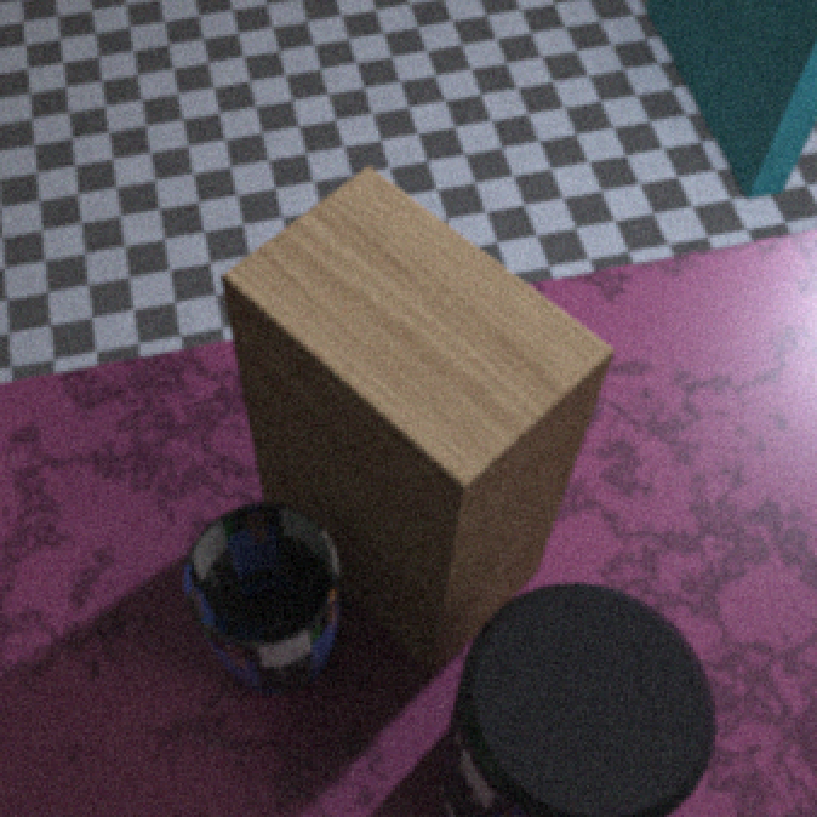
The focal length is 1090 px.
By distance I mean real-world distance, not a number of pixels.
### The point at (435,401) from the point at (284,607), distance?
170mm

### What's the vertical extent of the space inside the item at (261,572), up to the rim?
69mm

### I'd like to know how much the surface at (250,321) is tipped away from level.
89°

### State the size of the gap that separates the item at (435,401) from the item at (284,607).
8mm

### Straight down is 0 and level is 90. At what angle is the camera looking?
31°

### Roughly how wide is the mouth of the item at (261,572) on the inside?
50mm

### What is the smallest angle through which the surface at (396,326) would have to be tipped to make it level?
0°

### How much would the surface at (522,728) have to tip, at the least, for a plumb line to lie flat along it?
90°

